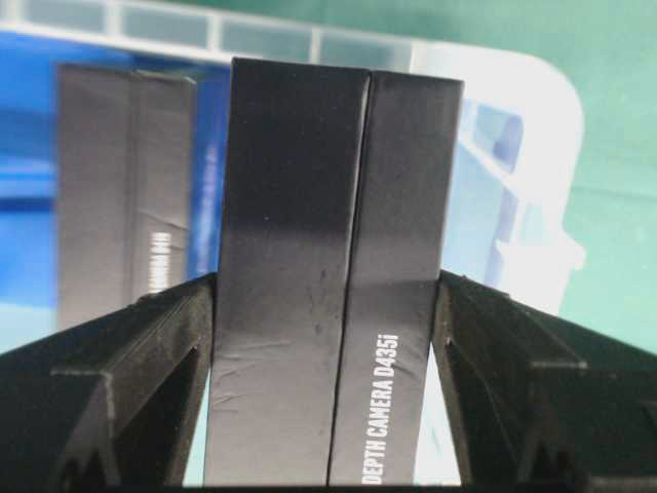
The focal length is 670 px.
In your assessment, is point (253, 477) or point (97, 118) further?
point (97, 118)

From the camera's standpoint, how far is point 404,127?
0.453ft

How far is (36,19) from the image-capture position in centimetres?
19.2

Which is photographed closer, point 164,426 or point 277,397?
point 164,426

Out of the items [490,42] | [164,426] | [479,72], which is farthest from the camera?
[490,42]

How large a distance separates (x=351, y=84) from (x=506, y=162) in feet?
0.346

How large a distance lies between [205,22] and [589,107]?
0.237 m

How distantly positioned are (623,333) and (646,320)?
0.57 inches

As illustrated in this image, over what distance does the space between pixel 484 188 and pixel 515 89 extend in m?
0.066

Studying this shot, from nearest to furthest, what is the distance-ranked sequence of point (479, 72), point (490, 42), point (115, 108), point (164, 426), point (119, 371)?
point (119, 371) < point (164, 426) < point (479, 72) < point (115, 108) < point (490, 42)

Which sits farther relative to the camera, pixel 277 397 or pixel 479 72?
pixel 479 72

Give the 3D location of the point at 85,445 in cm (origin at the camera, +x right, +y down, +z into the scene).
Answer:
(-3.1, 2.5, 8.8)

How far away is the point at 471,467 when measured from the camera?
0.122 metres

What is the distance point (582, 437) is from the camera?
7.8cm

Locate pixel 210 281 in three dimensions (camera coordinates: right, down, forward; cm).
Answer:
(-2.5, 0.6, 14.6)

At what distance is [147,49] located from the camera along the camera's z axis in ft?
0.651

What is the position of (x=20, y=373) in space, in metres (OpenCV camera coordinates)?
(-0.043, 0.016, 0.093)

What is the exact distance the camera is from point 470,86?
0.651 feet

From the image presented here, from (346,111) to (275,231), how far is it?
3.0 cm

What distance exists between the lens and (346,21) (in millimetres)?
344

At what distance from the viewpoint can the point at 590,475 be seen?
3.05 inches

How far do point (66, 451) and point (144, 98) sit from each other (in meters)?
0.193

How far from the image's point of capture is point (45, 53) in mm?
355
